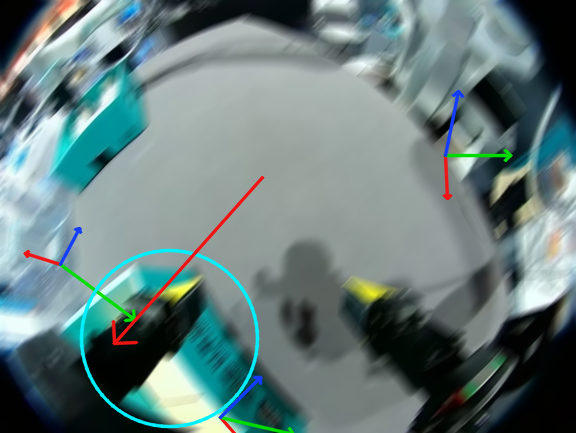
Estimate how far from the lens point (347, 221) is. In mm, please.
313 millimetres
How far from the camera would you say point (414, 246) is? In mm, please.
298 millimetres
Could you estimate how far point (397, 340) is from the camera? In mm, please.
53 millimetres
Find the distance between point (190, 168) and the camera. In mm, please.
342 millimetres
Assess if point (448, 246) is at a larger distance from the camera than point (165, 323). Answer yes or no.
yes
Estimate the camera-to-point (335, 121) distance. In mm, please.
370 millimetres
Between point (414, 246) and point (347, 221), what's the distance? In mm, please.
141 millimetres
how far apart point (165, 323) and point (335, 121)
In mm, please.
422 millimetres
